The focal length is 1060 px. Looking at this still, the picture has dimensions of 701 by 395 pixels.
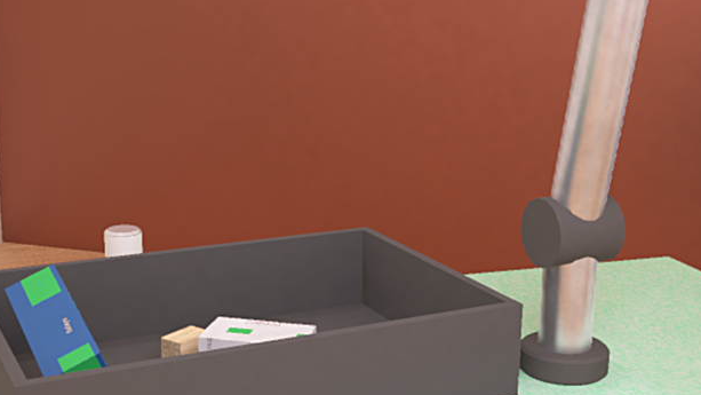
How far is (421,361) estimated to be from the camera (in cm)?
122.9

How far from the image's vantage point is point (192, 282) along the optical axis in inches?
58.91

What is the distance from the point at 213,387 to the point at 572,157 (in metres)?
0.515

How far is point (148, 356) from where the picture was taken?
140.4cm

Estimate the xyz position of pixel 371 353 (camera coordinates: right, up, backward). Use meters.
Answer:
(0.023, -0.176, -1.194)

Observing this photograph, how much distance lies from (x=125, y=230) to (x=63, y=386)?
0.514 m

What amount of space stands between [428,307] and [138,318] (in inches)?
15.89

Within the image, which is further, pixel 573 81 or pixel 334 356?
pixel 573 81

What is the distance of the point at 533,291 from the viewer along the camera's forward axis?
1717 millimetres

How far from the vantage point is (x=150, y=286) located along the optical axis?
1468mm

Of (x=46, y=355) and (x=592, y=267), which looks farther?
(x=592, y=267)

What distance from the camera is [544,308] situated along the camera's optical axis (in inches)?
53.65

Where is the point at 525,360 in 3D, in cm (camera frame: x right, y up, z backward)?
(22.6, -21.0, -136.8)

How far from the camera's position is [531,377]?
4.481 ft

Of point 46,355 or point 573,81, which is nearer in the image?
point 46,355

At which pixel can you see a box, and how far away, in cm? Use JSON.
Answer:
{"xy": [54, 324], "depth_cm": 116.2}

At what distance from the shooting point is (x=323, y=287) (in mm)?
1597

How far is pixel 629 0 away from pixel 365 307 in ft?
2.096
